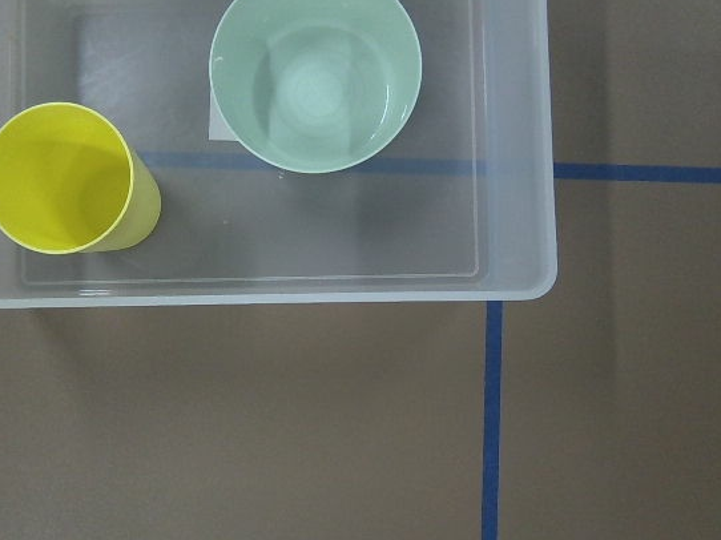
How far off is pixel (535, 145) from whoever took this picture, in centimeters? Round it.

About 31 cm.

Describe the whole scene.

Seen from above, a translucent plastic bin rests on a brown surface with blue lines running across it. Inside the bin are a pale green bowl and a yellow cup, with a piece of something white partly hidden beneath the bowl. The rest of the surface in view is clear.

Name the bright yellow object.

It is a yellow plastic cup.

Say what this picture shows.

A yellow cup and a pale green bowl sit in a translucent plastic bin on a brown surface marked with blue lines.

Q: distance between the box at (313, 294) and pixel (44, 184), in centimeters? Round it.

About 18 cm.

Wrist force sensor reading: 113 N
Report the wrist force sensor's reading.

113 N

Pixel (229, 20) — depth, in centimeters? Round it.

About 35 cm.

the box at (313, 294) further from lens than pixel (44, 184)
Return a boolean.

False

